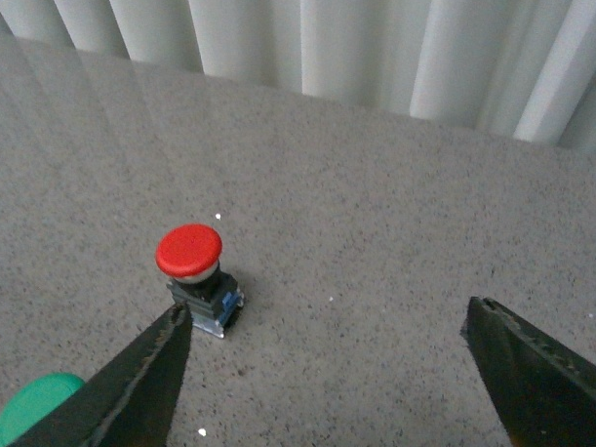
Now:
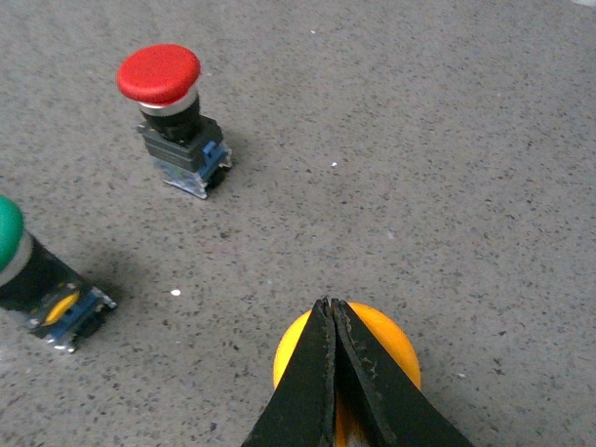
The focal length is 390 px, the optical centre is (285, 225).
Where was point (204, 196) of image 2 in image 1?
[222, 335]
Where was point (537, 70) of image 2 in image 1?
[493, 202]
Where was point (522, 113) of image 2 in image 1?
[484, 242]
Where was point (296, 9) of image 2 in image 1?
[288, 151]
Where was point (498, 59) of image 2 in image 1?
[460, 192]
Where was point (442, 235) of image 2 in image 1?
[427, 363]
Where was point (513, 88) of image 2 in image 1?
[475, 219]
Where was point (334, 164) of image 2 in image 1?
[330, 299]
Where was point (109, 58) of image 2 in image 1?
[131, 202]
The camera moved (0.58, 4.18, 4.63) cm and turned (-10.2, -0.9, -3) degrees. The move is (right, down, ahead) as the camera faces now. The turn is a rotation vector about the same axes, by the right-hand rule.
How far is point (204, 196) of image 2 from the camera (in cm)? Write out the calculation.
Match in image 1: (222, 335)
Lens distortion: small
Corrected for the turn = (222, 335) rotated by (10.2, 0.9, 3) degrees = (227, 260)
Shift in y = 260 - 196 = 64 px
Pixels from centre = 260 - 225 = 35 px
Depth = (focal length × move down - pixels from centre × move ahead) / shift = (390 × 4.18 - 35 × 4.63) / 64 = (1630.2 - 162.05) / 64 = 1468.15 / 64 = 22.9 cm
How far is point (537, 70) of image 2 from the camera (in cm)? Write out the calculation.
Match in image 1: (493, 202)
Lens distortion: small
Corrected for the turn = (493, 202) rotated by (10.2, 0.9, 3) degrees = (509, 142)
Shift in y = 142 - 70 = 72 px
Pixels from centre = 142 - 225 = -83 px
Depth = (focal length × move down - pixels from centre × move ahead) / shift = (390 × 4.18 - (-83) × 4.63) / 72 = (1630.2 - (-384.29)) / 72 = 2014.49 / 72 = 28.0 cm
